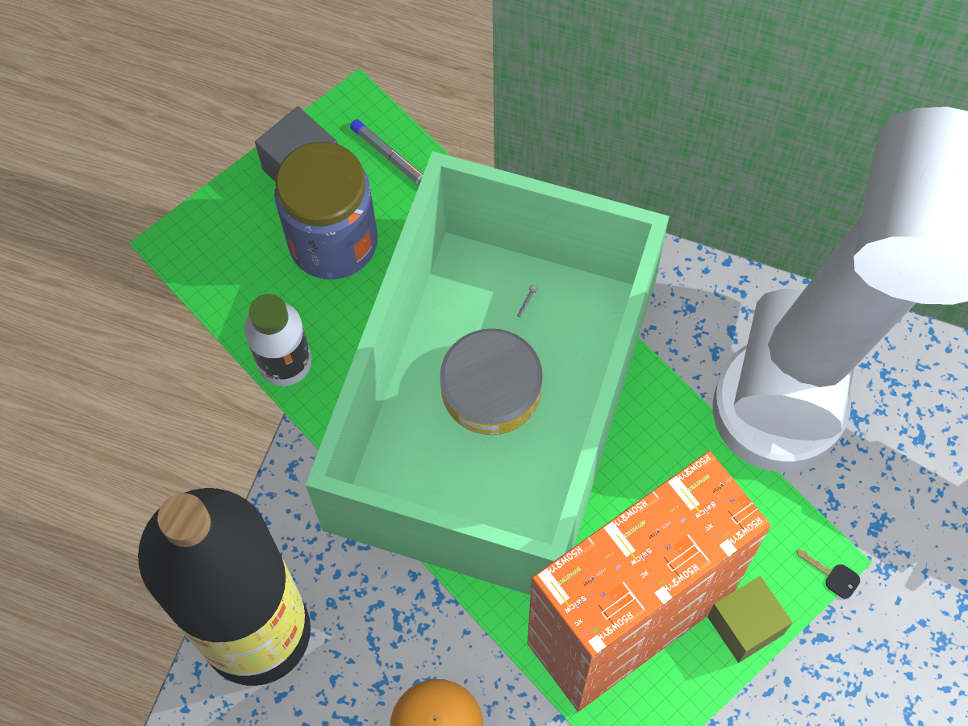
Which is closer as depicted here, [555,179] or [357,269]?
[357,269]

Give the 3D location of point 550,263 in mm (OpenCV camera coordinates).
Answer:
(58, -87, 1370)

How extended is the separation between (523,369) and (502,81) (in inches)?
22.44

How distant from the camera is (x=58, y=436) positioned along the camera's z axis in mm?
2271

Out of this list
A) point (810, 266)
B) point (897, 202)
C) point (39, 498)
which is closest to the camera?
point (897, 202)

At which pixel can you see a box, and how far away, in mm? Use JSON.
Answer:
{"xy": [642, 579], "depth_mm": 1053}

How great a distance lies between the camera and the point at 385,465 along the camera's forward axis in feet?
4.267

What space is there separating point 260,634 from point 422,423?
271 mm

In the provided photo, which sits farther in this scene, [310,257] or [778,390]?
[310,257]

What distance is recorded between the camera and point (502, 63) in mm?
1731

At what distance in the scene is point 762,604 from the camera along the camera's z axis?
121.1 centimetres

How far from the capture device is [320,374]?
4.383 ft

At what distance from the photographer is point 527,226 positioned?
1.324 m

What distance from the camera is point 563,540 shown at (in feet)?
3.784

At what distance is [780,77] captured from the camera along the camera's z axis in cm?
156.9

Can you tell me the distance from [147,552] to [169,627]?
1.186 meters

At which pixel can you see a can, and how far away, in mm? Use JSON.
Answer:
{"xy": [491, 381], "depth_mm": 1291}

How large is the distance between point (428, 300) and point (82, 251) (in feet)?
3.863

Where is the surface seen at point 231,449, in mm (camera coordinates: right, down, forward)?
(-365, 125, 2260)
